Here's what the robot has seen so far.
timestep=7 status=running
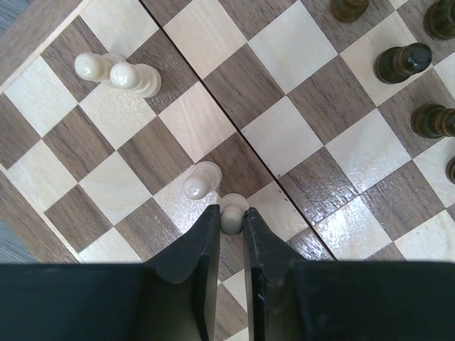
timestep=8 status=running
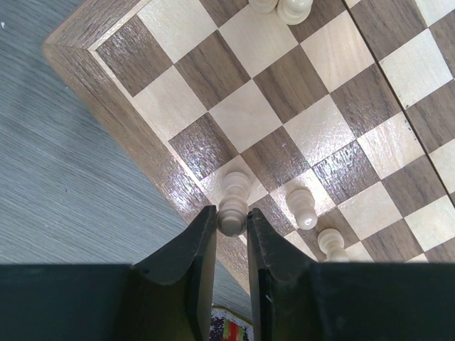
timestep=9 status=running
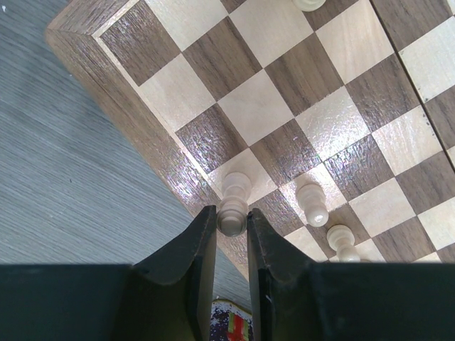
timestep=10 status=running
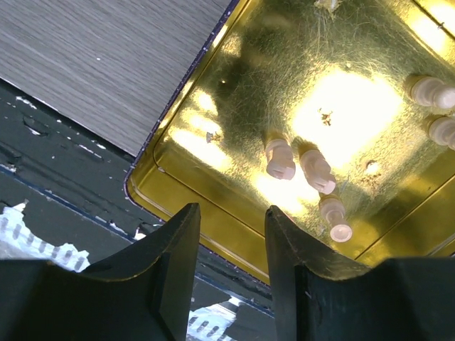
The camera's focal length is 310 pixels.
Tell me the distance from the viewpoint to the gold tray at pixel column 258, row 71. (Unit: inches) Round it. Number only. 7
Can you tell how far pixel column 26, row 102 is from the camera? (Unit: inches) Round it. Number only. 8
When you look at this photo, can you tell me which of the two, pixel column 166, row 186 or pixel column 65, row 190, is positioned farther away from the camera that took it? pixel column 65, row 190
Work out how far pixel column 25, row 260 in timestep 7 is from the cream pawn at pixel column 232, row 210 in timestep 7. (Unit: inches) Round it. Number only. 7
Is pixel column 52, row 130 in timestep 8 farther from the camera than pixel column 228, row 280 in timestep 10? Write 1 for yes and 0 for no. 0
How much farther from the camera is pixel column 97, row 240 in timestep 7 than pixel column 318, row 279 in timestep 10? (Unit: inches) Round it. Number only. 5
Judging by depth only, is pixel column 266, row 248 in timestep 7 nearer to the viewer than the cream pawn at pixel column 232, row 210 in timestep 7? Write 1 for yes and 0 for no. 1
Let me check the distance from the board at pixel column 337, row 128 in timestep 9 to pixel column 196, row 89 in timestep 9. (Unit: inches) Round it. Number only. 3
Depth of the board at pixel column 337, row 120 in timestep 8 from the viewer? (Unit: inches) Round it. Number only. 7
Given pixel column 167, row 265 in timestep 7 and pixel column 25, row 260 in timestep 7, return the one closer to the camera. pixel column 167, row 265 in timestep 7
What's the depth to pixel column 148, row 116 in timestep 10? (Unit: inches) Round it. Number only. 8
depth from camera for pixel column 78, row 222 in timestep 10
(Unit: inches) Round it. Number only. 10
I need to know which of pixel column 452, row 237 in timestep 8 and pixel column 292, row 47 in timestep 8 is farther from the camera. pixel column 452, row 237 in timestep 8
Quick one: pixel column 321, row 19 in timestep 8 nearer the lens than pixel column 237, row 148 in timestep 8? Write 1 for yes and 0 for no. 1
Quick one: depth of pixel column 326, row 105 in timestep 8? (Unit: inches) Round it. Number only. 7
